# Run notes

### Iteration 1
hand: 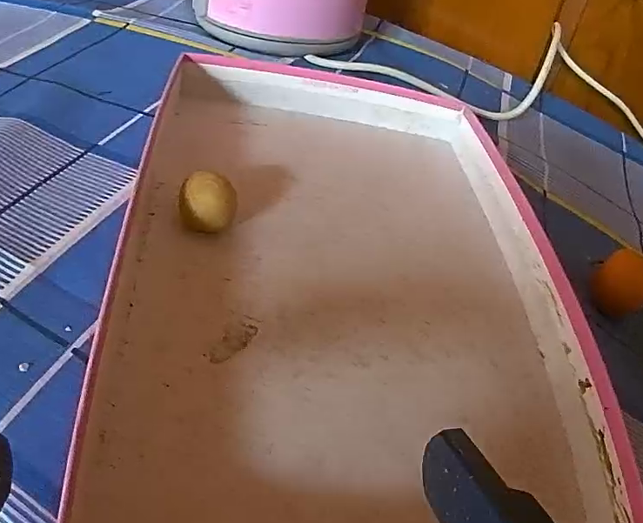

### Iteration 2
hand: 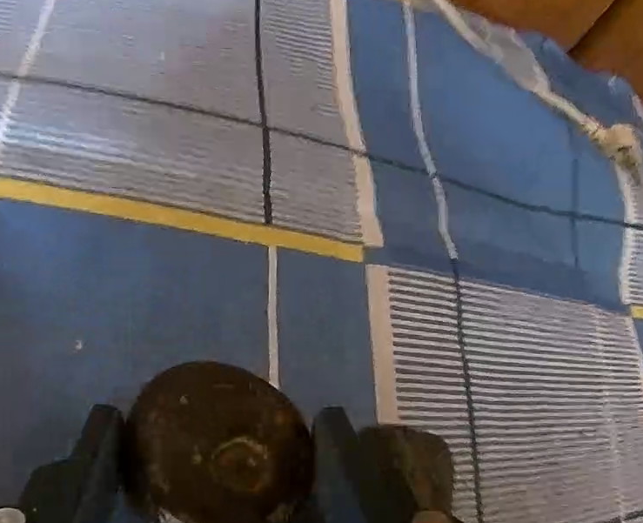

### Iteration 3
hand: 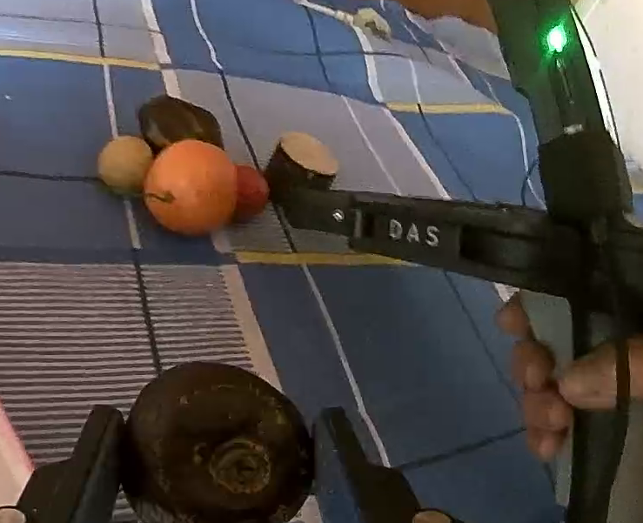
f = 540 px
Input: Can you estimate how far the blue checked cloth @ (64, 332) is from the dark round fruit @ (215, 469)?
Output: 10 cm.
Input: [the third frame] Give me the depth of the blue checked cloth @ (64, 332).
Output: 17 cm.
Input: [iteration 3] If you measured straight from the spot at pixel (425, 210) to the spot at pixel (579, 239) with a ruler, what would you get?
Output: 5 cm.
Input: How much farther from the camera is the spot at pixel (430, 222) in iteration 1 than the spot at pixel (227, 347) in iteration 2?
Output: 12 cm.
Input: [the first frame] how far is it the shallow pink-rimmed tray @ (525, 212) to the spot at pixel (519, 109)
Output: 16 cm.
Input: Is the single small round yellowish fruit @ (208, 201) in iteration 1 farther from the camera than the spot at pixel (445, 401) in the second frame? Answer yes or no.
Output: Yes.
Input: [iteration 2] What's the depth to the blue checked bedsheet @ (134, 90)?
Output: 18 cm.
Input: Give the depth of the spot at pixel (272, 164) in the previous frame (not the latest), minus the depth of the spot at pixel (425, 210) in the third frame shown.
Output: 3 cm.
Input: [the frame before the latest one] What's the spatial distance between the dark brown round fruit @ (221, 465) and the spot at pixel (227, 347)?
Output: 5 cm.
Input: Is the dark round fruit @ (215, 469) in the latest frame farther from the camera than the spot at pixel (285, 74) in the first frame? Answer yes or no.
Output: No.
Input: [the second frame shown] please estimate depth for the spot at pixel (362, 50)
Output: 24 cm.
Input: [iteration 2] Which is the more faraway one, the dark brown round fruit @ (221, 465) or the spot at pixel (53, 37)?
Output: The spot at pixel (53, 37).
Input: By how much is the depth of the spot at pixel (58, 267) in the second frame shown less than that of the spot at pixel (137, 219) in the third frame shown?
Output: 9 cm.
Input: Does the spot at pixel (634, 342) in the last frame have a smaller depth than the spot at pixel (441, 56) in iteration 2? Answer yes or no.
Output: Yes.
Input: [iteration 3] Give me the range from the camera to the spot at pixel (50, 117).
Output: 24 cm.
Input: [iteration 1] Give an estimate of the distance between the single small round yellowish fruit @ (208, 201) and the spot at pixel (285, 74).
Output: 13 cm.
